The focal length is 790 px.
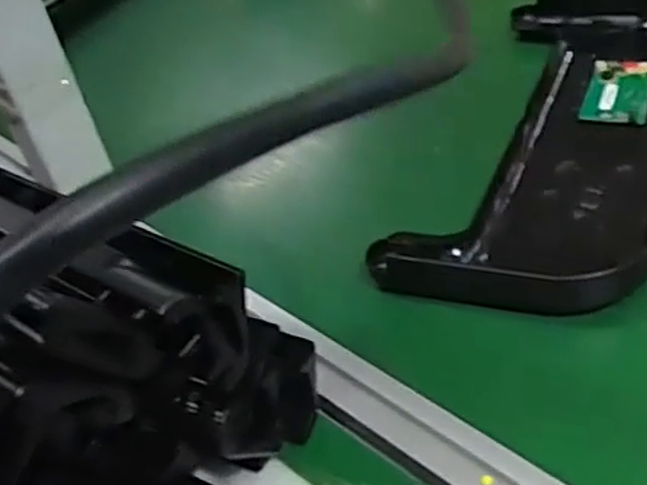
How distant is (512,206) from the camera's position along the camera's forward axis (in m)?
0.647

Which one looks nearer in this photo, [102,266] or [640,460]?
[102,266]

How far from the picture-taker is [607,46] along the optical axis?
0.825 m

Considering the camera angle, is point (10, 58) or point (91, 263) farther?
point (10, 58)

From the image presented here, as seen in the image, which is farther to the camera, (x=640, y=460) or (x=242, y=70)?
(x=242, y=70)

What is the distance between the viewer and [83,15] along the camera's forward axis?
54.25 inches

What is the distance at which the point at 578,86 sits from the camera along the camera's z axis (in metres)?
0.771

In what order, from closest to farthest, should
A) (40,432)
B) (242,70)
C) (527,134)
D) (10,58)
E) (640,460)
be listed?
(40,432) → (10,58) → (640,460) → (527,134) → (242,70)

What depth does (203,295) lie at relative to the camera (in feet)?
1.335

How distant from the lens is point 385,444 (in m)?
0.490

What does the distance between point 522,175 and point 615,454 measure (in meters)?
0.246

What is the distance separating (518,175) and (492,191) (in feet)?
0.099

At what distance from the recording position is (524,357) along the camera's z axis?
554mm

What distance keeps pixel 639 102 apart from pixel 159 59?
1090 millimetres

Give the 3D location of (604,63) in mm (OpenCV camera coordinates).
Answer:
(291, -185, 788)

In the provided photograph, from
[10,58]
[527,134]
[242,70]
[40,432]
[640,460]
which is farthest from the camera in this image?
[242,70]

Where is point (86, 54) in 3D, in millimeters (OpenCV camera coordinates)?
(-415, -332, 1413)

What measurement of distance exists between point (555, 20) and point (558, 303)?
47.1 centimetres

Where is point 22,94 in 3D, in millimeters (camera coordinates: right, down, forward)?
(-180, -89, 487)

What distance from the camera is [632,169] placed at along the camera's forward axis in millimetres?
655

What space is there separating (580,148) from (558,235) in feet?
0.370

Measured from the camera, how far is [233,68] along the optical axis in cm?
177.3

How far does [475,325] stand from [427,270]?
0.178ft
